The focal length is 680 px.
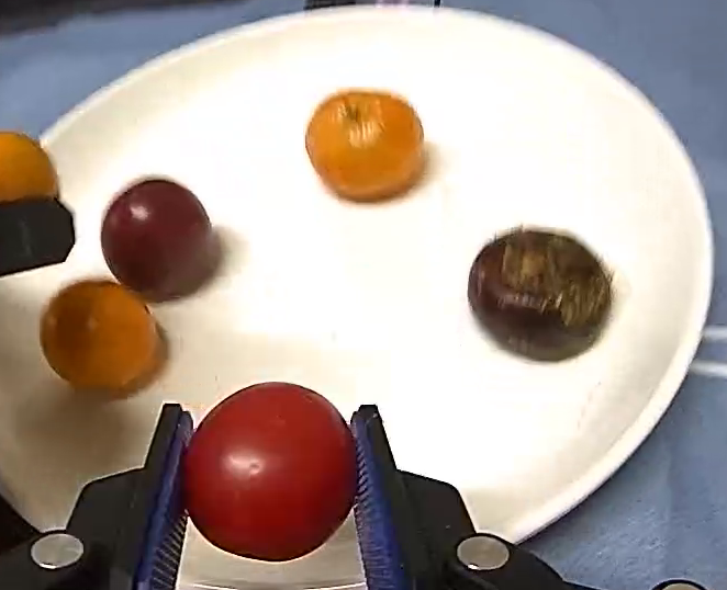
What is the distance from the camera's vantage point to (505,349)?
0.198 metres

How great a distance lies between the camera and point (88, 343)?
18.6 cm

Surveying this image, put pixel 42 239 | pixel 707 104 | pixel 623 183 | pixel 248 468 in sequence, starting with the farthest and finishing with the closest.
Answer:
pixel 707 104 → pixel 623 183 → pixel 42 239 → pixel 248 468

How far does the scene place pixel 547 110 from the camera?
24.9 centimetres

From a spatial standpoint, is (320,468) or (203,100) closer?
(320,468)

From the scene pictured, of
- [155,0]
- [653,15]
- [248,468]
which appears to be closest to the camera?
[248,468]

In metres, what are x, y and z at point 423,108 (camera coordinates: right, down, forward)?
(0.026, -0.077, 0.274)

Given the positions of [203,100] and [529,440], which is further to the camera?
[203,100]

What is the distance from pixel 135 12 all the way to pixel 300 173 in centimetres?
24.3

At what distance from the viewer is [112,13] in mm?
421

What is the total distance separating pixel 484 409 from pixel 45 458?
12.6 centimetres

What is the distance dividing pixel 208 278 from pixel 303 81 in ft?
0.363

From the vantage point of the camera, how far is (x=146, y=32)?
1.278 feet

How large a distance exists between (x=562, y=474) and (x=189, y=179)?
0.634ft

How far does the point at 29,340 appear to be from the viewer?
21.4 cm

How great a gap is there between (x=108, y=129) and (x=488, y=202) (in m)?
0.165

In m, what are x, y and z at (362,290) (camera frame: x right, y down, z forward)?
(0.000, -0.002, 0.222)

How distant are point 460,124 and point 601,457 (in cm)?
16.1

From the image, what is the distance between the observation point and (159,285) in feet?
0.716

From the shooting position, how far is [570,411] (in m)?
0.176

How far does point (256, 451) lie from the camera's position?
10.4 centimetres

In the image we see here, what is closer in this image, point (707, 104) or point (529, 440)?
point (529, 440)

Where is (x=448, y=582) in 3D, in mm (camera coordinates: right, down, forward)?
(11, 36, 78)
